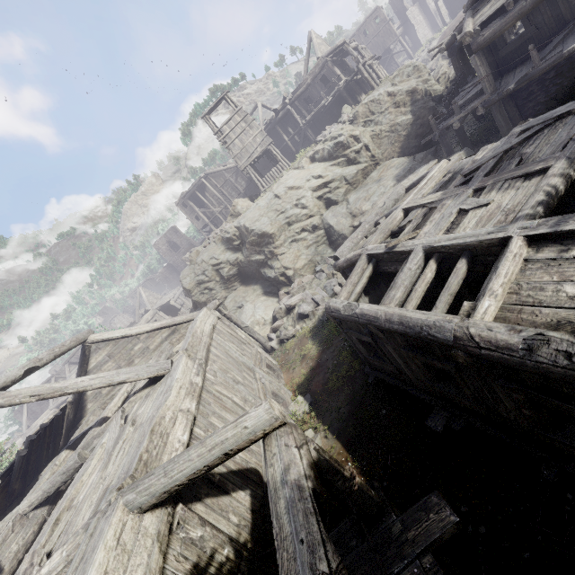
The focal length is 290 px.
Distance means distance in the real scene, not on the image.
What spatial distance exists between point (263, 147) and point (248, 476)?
84.6ft

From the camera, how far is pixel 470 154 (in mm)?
13500

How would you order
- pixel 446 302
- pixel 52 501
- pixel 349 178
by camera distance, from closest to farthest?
pixel 446 302
pixel 52 501
pixel 349 178

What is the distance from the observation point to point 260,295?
21.1m

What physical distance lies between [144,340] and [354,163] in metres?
17.5

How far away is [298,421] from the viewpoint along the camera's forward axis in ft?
34.5

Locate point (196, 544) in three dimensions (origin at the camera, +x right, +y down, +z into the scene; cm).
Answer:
(-134, 378, 422)

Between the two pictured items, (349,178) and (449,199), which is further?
(349,178)

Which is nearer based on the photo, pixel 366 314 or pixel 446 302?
pixel 446 302

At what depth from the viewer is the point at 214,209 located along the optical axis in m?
46.3

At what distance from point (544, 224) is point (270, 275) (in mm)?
15619

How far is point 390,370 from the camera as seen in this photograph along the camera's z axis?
320 inches

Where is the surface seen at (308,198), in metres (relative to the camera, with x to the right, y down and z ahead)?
(1.43, -6.07, 19.53)

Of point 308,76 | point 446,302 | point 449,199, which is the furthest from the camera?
point 308,76

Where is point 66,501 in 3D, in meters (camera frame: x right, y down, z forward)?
(-4.41, 4.28, 5.74)

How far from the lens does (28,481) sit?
434 inches

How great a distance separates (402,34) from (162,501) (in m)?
83.5

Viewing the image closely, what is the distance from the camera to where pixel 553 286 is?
4.10 metres

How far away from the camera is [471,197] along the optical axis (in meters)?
7.26

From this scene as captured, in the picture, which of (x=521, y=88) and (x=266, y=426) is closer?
(x=266, y=426)

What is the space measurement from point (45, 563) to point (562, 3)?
861 inches

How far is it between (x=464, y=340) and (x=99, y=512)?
5854 mm

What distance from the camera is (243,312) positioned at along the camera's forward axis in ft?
67.5
